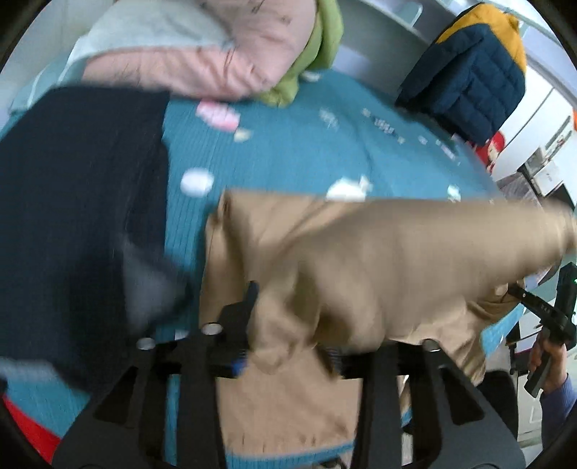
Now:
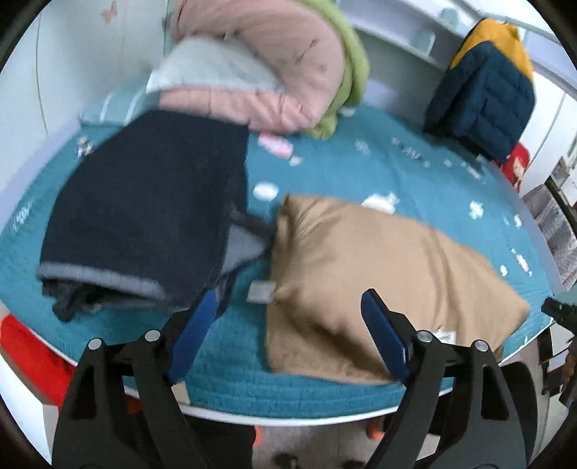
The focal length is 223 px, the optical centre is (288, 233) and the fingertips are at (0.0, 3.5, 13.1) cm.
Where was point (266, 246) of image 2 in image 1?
[182, 285]
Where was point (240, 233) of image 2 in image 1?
[138, 276]
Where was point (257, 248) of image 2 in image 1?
[166, 292]
